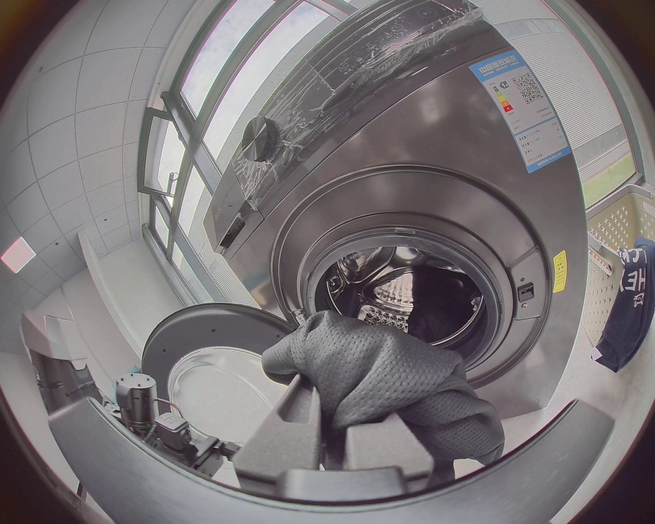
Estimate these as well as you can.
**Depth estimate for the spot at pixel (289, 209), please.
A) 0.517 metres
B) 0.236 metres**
B) 0.236 metres

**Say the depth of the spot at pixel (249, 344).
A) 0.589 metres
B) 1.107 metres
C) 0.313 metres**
C) 0.313 metres

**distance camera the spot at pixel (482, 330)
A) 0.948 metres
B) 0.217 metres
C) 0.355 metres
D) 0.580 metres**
B) 0.217 metres

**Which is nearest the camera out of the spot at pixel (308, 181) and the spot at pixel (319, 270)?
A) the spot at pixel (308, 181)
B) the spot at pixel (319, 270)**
A) the spot at pixel (308, 181)

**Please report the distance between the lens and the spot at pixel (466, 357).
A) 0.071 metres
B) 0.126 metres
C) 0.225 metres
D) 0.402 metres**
C) 0.225 metres

